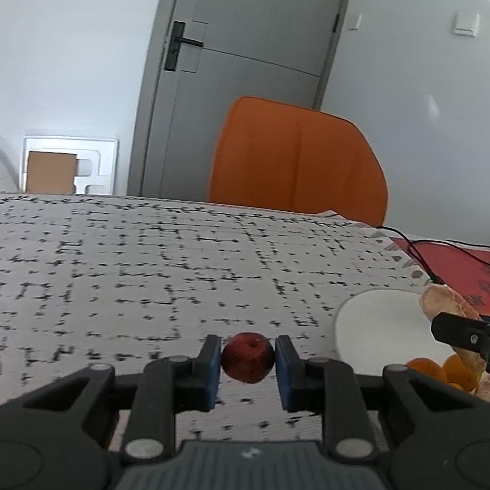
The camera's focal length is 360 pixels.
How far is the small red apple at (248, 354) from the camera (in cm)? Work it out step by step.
Actual size ~ 2.1 cm
Edge pixels: (237, 379), (259, 334)
Size in pixels = sqrt((259 - 237)**2 + (379 - 334)**2) = 50 px
Depth = focal length * actual size / size in pixels = 360 * 2.1 / 50 = 15.1 cm
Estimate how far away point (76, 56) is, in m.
1.258
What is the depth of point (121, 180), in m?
1.614
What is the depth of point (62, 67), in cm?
126.3
